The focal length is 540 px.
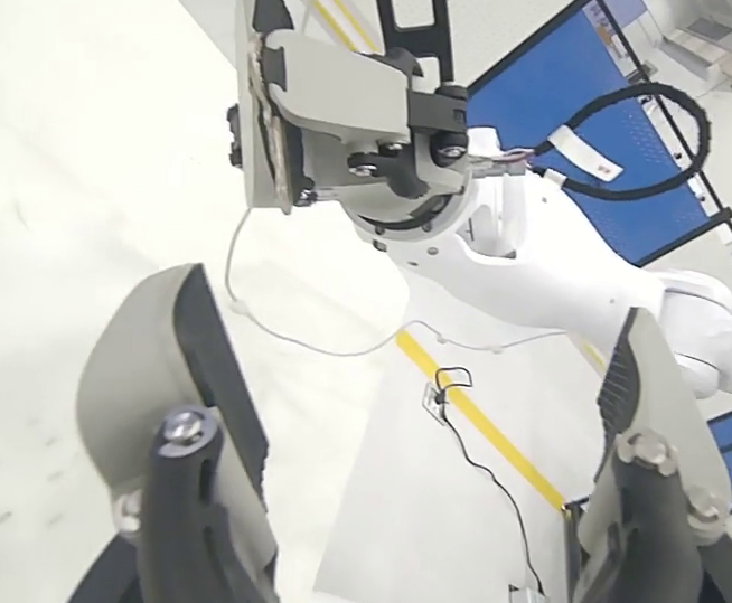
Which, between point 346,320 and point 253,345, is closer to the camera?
point 253,345

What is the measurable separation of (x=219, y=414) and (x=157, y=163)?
40.5cm

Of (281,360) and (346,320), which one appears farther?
(346,320)

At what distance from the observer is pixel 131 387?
0.097 metres

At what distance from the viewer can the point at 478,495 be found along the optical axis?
1780mm

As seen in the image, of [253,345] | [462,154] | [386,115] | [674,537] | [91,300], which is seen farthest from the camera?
[253,345]

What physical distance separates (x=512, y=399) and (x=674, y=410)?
91.77 inches

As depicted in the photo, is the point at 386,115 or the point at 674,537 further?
the point at 386,115

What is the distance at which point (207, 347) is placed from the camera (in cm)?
10.4

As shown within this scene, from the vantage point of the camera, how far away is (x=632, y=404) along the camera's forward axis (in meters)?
0.097

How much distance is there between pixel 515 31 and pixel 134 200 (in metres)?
2.674

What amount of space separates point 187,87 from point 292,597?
1.486 feet

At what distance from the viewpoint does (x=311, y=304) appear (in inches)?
20.66

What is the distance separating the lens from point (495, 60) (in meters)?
2.692

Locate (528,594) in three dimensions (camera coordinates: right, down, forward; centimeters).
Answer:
(53.1, 96.7, 167.4)

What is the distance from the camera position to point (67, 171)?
38.5cm

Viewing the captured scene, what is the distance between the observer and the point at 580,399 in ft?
9.871

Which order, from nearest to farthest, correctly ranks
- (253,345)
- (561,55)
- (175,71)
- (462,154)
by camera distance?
(462,154)
(253,345)
(175,71)
(561,55)

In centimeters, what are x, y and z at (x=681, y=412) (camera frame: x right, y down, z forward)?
(6.0, 2.1, 9.5)

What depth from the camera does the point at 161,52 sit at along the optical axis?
1.727ft

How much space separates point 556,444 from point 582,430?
1.439 ft

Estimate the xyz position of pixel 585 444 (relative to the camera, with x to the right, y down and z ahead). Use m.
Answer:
(1.176, 0.770, 2.734)

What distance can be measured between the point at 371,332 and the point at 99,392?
49.1 cm
